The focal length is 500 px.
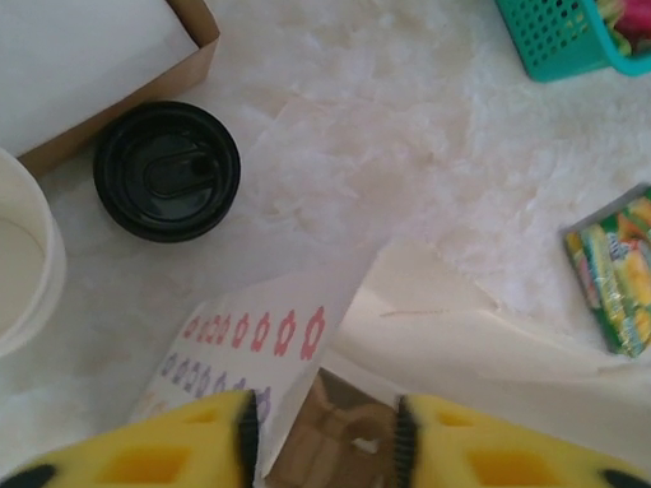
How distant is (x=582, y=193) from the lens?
0.50 meters

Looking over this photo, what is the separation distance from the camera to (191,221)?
1.046ft

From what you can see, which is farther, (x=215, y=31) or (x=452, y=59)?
(x=452, y=59)

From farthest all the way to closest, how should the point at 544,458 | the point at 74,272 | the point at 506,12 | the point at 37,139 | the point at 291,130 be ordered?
the point at 506,12 > the point at 291,130 > the point at 74,272 > the point at 37,139 > the point at 544,458

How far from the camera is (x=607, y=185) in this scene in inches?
20.43

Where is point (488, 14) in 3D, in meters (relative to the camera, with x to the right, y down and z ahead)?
(0.162, -0.229, 0.492)

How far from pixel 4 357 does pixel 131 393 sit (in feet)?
0.25

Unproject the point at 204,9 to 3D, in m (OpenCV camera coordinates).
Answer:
(-0.078, -0.152, 0.319)

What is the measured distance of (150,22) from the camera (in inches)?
13.00

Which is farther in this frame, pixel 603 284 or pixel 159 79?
pixel 603 284

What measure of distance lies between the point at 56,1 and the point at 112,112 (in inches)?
3.30

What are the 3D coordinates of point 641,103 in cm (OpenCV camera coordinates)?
(35.9, -15.9, 56.2)

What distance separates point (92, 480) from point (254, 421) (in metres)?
0.04

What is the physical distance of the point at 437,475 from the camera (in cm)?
6.8

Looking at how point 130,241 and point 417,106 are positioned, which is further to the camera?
point 417,106

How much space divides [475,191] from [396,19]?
0.17 m

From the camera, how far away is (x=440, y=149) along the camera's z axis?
444 millimetres

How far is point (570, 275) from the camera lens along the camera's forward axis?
0.48 m

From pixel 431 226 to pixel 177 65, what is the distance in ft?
0.78

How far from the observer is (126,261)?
0.33 metres

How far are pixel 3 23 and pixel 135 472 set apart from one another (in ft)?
1.06

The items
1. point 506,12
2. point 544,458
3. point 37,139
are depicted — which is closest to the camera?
point 544,458

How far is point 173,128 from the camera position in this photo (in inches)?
12.90
